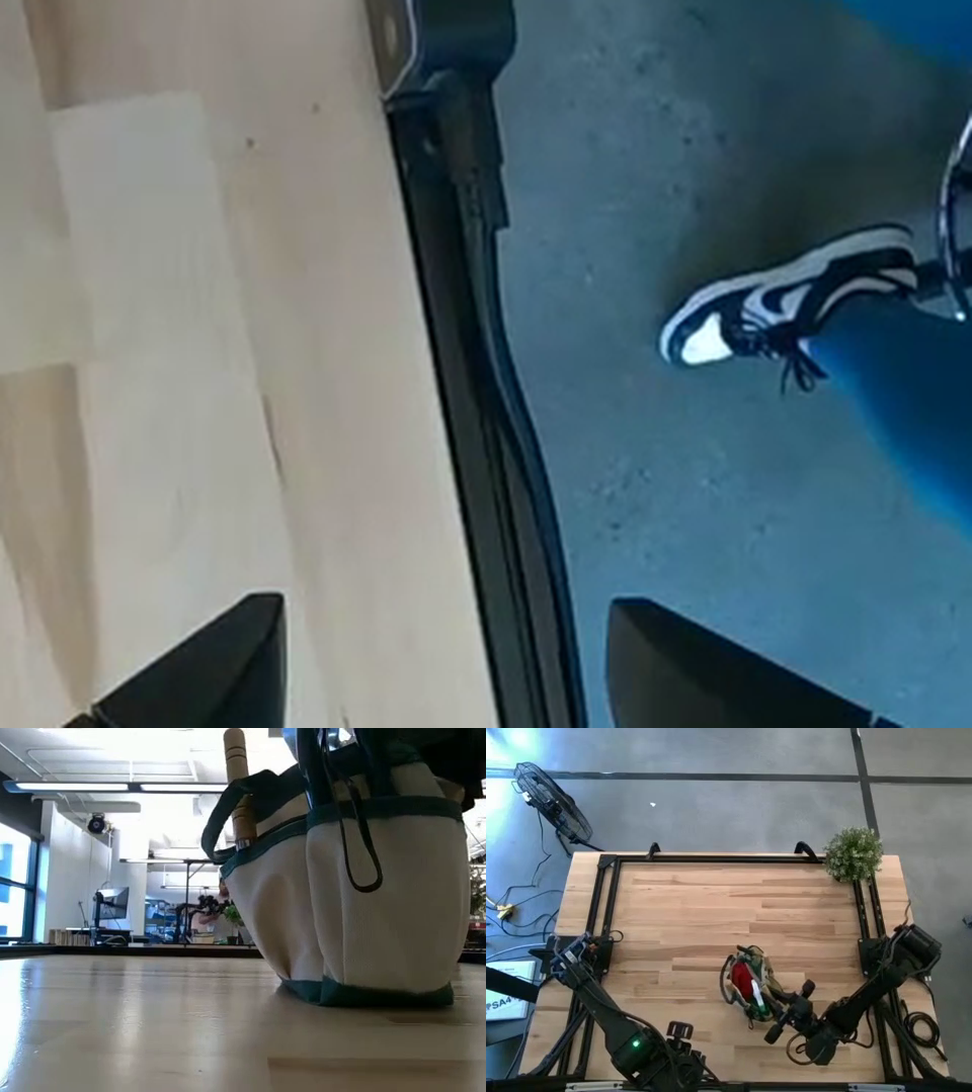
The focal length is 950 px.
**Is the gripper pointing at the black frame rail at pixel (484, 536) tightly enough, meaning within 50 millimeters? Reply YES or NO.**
NO

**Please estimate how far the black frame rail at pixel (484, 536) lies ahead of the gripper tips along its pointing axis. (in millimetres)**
170 millimeters

